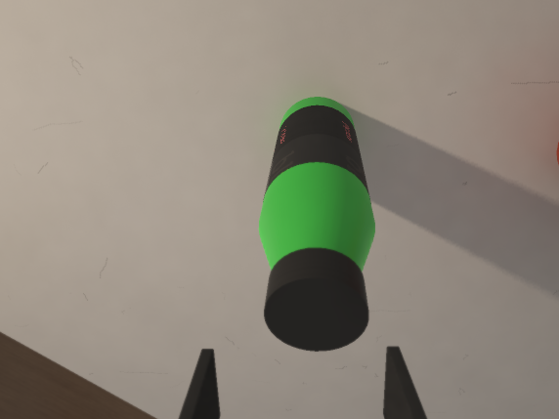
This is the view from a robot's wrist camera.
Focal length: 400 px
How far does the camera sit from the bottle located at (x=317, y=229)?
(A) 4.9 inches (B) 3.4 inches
A
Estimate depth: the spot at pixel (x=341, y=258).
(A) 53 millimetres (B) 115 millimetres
B
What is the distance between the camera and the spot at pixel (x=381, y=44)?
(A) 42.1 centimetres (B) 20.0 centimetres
B
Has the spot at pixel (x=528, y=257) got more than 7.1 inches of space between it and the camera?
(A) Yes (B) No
A
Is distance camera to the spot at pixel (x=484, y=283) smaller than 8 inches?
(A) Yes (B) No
B
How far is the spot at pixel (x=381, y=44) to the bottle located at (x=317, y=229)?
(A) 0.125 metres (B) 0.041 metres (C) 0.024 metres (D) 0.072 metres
A
